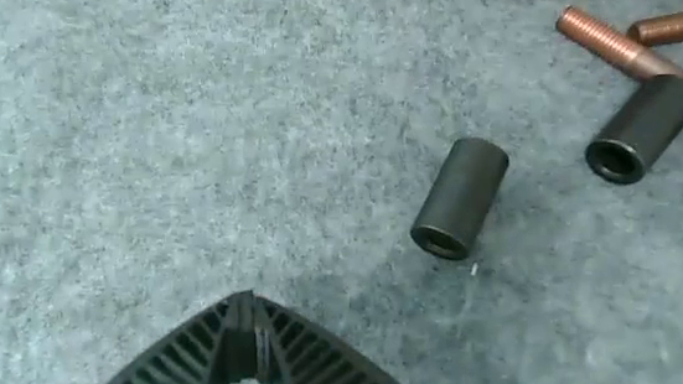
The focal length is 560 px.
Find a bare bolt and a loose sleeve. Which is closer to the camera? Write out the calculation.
Bare bolt: at (612, 40), depth ≈ 19.0 cm
Loose sleeve: at (461, 198), depth ≈ 16.1 cm
Comparison: 16.1 < 19.0
Closer to the camera: loose sleeve
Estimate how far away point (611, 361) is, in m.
0.16
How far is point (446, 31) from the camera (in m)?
0.20
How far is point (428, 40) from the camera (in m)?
0.20
